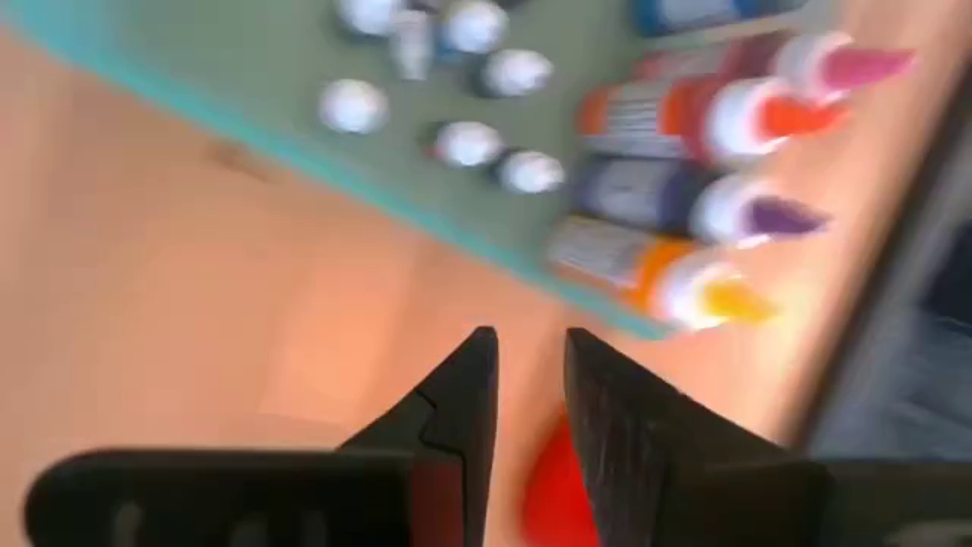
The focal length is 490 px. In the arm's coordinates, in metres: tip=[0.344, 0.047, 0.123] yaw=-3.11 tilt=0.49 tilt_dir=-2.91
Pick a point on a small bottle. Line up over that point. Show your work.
Small bottle: pixel (353, 108)
Spot straight below the gripper: (372, 244)
Offset right in the picture ≈ -0.006 m
Offset up in the picture ≈ 0.058 m
Picture right, in the arm's axes = (cos(yaw), sin(yaw)) = (cos(-3.11), sin(-3.11)) = (-1.000, -0.032)
Picture up, in the arm's axes = (-sin(yaw), cos(yaw)) = (0.032, -1.000)
Move = offset right × picture right + offset up × picture up = -0.006 × (-1.000, -0.032) + 0.058 × (0.032, -1.000) = (0.008, -0.058) m
Target = tip + move = (0.344, 0.047) + (0.008, -0.058) = (0.352, -0.011) m
Length of the move = √(0.008² + (-0.058)²) = 0.059 m
Lined up before moving (within 0.02 m)? 0.059 ≥ 0.02, so no
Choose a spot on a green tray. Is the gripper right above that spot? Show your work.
Green tray: pixel (231, 60)
Spot straight below the gripper: (372, 244)
Offset right in the picture ≈ -0.049 m
Offset up in the picture ≈ 0.075 m
Picture right, in the arm's axes = (cos(yaw), sin(yaw)) = (cos(-3.11), sin(-3.11)) = (-1.000, -0.032)
Picture up, in the arm's axes = (-sin(yaw), cos(yaw)) = (0.032, -1.000)
Move = offset right × picture right + offset up × picture up = -0.049 × (-1.000, -0.032) + 0.075 × (0.032, -1.000) = (0.051, -0.073) m
Target = tip + move = (0.344, 0.047) + (0.051, -0.073) = (0.395, -0.026) m
Length of the move = √(0.051² + (-0.073)²) = 0.089 m
Lined up (within 0.02 m)? 0.089 ≥ 0.02, so no
